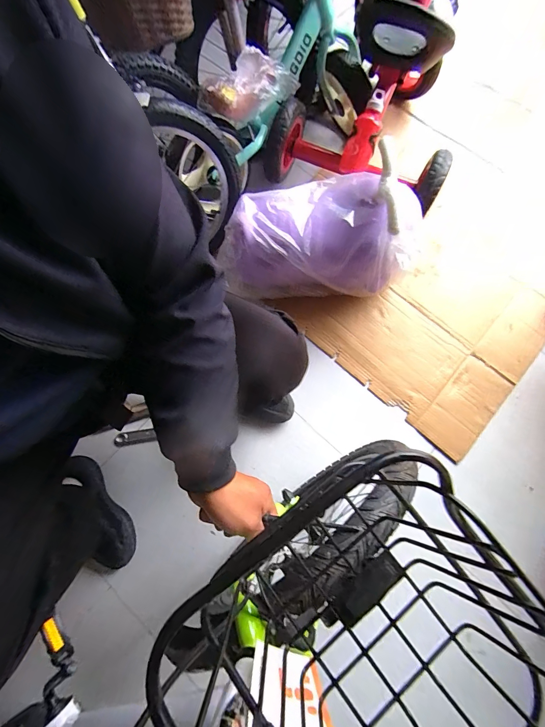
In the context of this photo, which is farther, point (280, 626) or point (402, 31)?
point (402, 31)

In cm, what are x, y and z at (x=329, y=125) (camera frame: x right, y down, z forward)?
(19.3, -80.0, 108.1)

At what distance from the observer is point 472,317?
36.78 inches

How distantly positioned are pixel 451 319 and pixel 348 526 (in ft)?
2.507

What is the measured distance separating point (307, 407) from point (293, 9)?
3.295 ft

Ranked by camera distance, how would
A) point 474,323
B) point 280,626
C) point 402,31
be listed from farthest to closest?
point 474,323
point 402,31
point 280,626

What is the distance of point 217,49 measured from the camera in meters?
0.808

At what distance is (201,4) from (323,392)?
971 millimetres

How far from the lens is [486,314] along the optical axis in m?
0.923

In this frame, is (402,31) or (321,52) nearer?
(402,31)

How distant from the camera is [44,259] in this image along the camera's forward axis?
0.657 ft

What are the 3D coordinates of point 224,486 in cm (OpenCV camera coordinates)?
(-5.6, 14.1, 37.1)

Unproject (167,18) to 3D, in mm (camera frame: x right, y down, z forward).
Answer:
(-159, -523, 488)

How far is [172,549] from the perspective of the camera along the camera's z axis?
80.9 centimetres

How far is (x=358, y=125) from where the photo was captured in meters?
0.806

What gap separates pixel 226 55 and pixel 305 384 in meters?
0.867

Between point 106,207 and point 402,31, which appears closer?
point 106,207

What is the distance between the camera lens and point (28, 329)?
21.9cm

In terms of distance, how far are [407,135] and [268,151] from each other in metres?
0.550

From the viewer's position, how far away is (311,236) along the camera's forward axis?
0.766 metres

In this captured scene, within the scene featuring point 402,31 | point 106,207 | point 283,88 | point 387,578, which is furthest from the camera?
point 283,88

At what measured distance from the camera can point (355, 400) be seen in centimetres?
86.8

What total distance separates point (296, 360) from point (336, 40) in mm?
960
